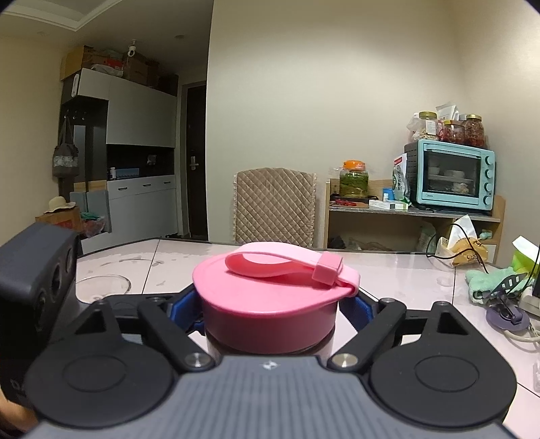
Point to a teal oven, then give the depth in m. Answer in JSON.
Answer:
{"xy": [452, 179], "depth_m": 0.924}

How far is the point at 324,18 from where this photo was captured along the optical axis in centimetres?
109.1

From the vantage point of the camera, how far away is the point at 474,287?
0.32m

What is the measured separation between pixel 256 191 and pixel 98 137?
1838 mm

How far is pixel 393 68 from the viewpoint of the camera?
1.08 m

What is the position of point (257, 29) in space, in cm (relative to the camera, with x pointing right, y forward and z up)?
(-8.9, 120.3, 123.5)

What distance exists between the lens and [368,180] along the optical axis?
4.043 ft

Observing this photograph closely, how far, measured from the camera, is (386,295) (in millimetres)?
382

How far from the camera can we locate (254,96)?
1.31m

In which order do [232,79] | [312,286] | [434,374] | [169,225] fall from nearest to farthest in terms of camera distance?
[434,374]
[312,286]
[232,79]
[169,225]

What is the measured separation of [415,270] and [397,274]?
0.06m

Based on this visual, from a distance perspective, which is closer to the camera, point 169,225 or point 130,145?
point 130,145

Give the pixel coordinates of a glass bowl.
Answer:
(101, 287)

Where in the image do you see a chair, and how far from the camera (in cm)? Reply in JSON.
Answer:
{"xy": [273, 206], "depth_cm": 125.7}

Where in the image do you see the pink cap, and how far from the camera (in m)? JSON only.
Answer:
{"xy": [270, 304], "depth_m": 0.105}

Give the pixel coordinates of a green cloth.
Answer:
(489, 280)

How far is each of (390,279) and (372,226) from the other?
0.86 m

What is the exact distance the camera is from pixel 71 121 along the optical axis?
164.7 centimetres

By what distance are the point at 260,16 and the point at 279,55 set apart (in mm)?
362

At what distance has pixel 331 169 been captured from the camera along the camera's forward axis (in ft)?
4.20

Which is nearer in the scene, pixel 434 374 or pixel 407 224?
pixel 434 374

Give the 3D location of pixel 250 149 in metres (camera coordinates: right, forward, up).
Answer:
(-0.120, 1.384, 0.449)
